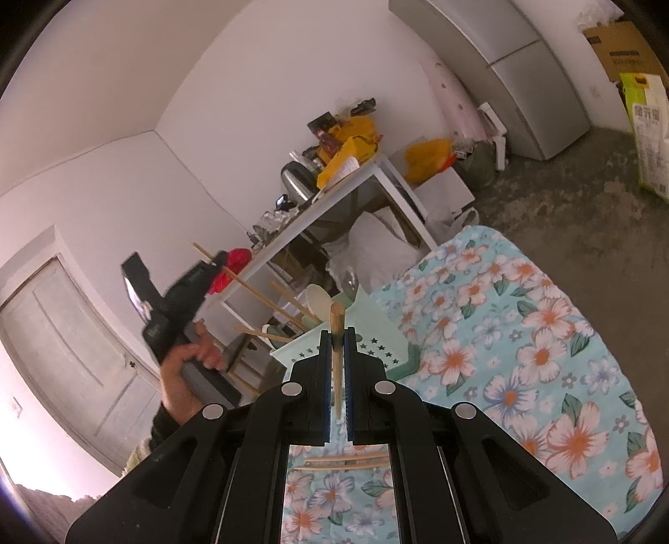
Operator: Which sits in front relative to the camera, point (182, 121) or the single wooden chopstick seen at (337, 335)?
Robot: single wooden chopstick seen at (337, 335)
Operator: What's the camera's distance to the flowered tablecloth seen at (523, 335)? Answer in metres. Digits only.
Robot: 0.244
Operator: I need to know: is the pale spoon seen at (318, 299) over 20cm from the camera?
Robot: yes
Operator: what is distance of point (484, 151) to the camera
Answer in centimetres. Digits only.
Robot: 146.3
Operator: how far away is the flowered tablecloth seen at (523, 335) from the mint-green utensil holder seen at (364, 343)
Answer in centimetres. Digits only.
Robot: 20.5
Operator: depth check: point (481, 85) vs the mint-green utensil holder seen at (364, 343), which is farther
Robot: point (481, 85)
